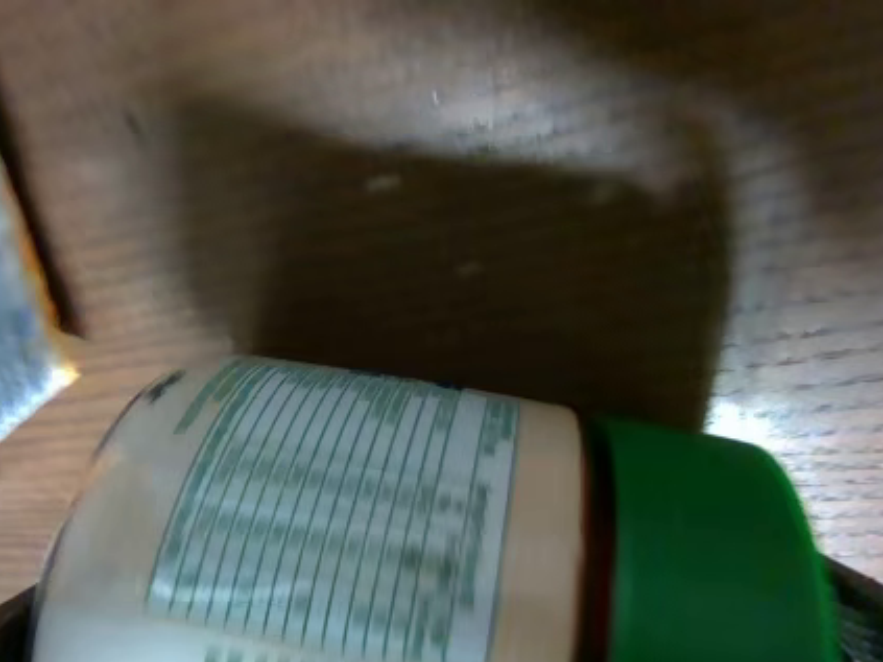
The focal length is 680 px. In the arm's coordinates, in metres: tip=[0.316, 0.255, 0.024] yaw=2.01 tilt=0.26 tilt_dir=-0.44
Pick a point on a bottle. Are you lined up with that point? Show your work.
Bottle: at (337, 564)
Spot straight below the gripper: (456, 448)
Offset right in the image ≈ -0.006 m
Offset up in the image ≈ 0.026 m, after correcting for the viewing angle (in raw pixels, the point is below the landing spot)
Image right, in the arm's axes = (cos(yaw), sin(yaw)) = (cos(2.01), sin(2.01)) = (-0.425, 0.905)
Image up, in the arm's axes = (-sin(yaw), cos(yaw)) = (-0.905, -0.425)
Move = offset right × image right + offset up × image up = -0.006 × (-0.425, 0.905) + 0.026 × (-0.905, -0.425) = (-0.021, -0.016) m
Goal = tip + move = (0.316, 0.255) + (-0.021, -0.016) = (0.295, 0.239) m
Distance to move = √((-0.021)² + (-0.016)²) = 0.026 m
Lined up (within 0.02 m)? 0.026 ≥ 0.02, so no
